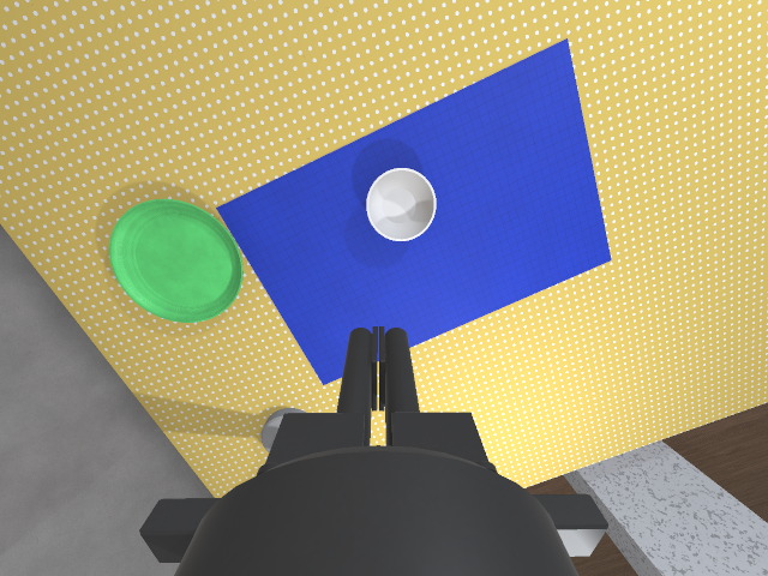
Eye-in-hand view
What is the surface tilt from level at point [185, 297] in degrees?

0°

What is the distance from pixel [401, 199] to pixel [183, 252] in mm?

311 mm

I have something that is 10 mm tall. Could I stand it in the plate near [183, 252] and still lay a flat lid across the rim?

yes

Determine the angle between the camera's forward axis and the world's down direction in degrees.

16°

